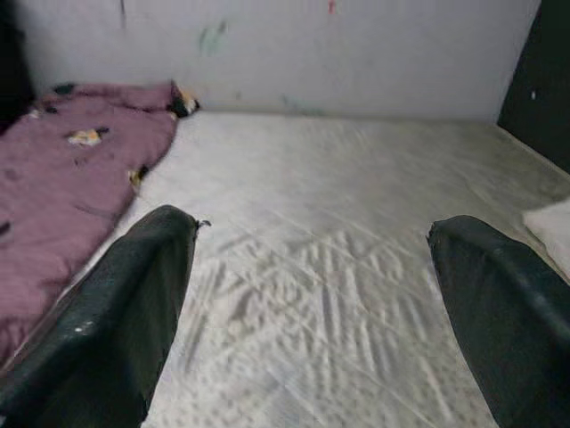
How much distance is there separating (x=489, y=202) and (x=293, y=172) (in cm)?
51.9

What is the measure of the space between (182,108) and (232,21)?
0.354m

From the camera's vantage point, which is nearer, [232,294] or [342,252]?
[232,294]

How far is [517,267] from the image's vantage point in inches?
2.75

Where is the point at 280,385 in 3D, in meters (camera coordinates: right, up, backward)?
(-0.007, -0.240, -0.501)

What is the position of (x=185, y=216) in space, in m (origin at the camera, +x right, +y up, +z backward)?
(-0.026, -0.001, -0.096)

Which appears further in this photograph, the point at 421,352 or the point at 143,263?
the point at 421,352

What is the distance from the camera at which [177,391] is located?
48.8cm

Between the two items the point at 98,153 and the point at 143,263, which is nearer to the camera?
the point at 143,263

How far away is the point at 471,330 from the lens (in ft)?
0.272

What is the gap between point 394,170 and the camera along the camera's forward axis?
3.510 ft

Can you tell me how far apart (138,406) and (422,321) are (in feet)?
1.997

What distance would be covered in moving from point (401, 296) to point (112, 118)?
1.079 m

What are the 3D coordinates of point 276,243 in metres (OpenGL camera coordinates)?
(-0.018, -0.069, -0.759)

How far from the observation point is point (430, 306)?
634 mm

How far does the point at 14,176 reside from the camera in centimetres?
90.5

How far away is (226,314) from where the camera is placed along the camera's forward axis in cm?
60.0

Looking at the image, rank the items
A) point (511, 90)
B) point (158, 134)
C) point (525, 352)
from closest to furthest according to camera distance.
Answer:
point (525, 352) < point (158, 134) < point (511, 90)

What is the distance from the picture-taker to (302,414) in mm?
469

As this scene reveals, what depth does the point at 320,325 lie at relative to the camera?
0.588 meters

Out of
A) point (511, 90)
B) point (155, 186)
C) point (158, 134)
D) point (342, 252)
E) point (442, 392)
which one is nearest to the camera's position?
point (442, 392)

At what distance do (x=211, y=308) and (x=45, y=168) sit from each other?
0.653 meters

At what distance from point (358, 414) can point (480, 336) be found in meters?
0.460
